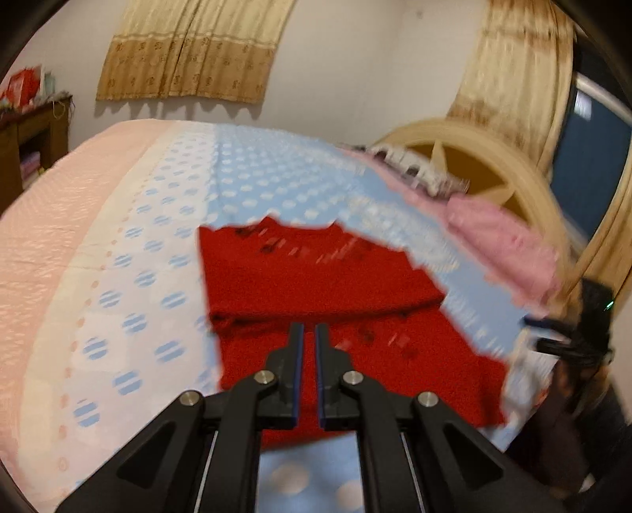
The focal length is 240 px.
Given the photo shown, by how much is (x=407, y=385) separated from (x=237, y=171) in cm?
62.6

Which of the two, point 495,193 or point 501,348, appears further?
point 495,193

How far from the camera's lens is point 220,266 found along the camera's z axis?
0.290m

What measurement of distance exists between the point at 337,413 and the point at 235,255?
292 mm

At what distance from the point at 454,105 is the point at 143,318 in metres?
1.887

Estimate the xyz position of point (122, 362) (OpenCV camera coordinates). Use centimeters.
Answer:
(-18.6, 9.3, 17.4)

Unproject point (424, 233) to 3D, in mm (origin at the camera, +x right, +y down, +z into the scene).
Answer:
(365, -113, 694)

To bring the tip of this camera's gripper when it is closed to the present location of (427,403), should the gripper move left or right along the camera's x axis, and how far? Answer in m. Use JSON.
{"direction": "right", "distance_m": 0.038}

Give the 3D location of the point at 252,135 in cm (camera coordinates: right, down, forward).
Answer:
(-26.8, -63.0, 99.5)

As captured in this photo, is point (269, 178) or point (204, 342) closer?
point (204, 342)

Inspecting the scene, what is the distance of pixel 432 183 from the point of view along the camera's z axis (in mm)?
1078

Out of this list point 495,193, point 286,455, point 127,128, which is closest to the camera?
point 286,455

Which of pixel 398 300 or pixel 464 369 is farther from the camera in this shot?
pixel 398 300

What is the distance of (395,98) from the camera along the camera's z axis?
1.603 meters

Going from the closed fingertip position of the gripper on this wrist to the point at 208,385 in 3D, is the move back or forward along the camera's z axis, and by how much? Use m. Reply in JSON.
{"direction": "forward", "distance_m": 0.068}

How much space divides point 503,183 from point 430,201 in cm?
49.2

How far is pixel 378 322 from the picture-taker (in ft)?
1.051

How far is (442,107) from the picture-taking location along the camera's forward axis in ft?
4.067

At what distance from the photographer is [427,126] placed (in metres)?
1.359

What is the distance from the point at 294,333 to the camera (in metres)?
0.108

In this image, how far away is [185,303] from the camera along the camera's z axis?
0.264m

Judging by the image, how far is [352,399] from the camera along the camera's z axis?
7.1 cm

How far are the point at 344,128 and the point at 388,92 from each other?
2.100 ft

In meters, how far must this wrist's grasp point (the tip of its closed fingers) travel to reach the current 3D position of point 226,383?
0.127

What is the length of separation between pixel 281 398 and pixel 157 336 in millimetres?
214

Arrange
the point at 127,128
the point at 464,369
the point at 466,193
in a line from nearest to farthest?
1. the point at 464,369
2. the point at 127,128
3. the point at 466,193

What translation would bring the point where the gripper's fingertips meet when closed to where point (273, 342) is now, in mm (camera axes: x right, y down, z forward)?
(-39, 44, 121)
